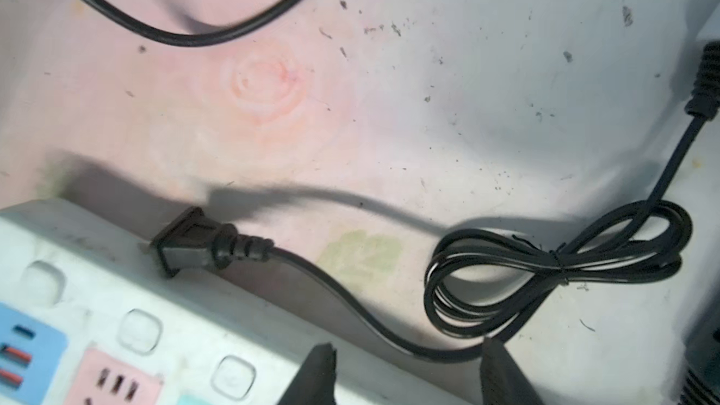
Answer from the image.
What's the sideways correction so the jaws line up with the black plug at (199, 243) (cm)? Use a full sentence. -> The TCP must translate sideways to align with the black plug at (199, 243), by 8.2 cm to the left.
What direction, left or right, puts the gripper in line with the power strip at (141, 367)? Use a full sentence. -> With the gripper as reference, the power strip at (141, 367) sits to the left.
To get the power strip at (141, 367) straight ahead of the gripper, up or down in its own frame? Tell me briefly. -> Move down.
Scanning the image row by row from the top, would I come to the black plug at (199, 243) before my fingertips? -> Yes.
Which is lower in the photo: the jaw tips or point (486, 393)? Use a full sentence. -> In the photo, point (486, 393) appears lower than the jaw tips.
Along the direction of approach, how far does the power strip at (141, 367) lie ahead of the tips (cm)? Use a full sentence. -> To be level with the power strip at (141, 367), the gripper must still advance 3.3 cm.
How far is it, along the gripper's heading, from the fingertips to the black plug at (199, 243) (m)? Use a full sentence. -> Only counting the approach direction, the black plug at (199, 243) is forward of the fingertip plane by 0.055 m.
